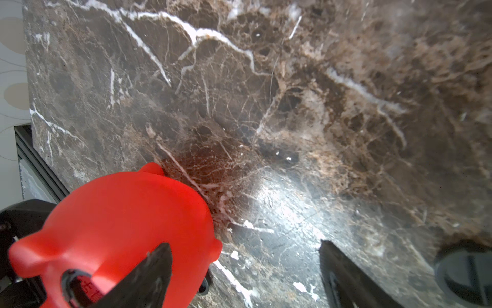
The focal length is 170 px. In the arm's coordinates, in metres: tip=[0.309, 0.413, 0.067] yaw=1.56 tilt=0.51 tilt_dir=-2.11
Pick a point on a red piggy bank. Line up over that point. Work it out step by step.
Red piggy bank: at (129, 212)
Going straight down, the gripper lands at: (274, 206)
Error right in the picture ≈ -0.077 m
Error up in the picture ≈ 0.011 m (as if seen from straight overhead; perspective puts the point's pixel below the landing spot)
Picture right, in the arm's axes = (cos(yaw), sin(yaw)) = (cos(1.56), sin(1.56)) = (0.011, 1.000)
Picture up, in the arm's axes = (-sin(yaw), cos(yaw)) = (-1.000, 0.011)
Move = error right · picture right + error up · picture up = -0.077 · (0.011, 1.000) + 0.011 · (-1.000, 0.011) = (-0.012, -0.077) m
New position = tip + move = (0.309, 0.413) + (-0.012, -0.077) = (0.297, 0.336) m
Distance to move = √((-0.012)² + (-0.077)²) = 0.078 m
Lined up before moving (within 0.02 m)? 0.078 ≥ 0.02, so no
